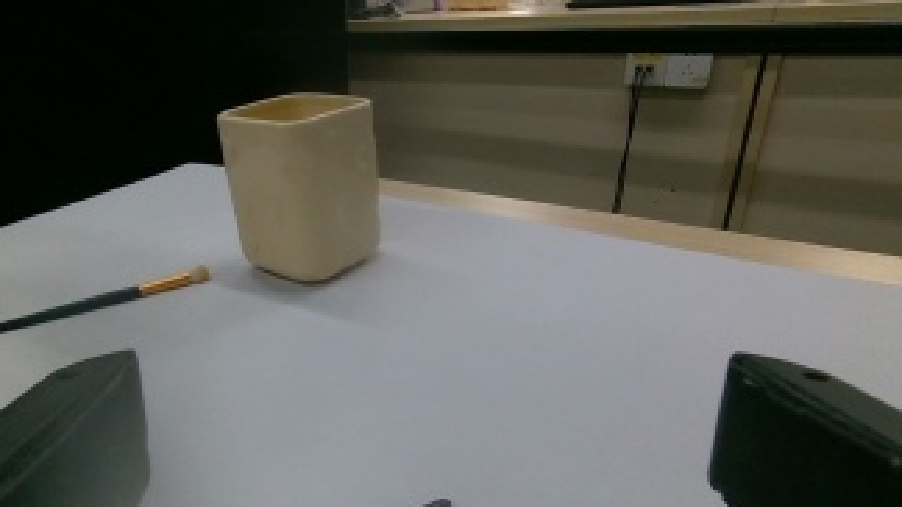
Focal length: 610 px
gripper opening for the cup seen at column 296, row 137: 99 millimetres.
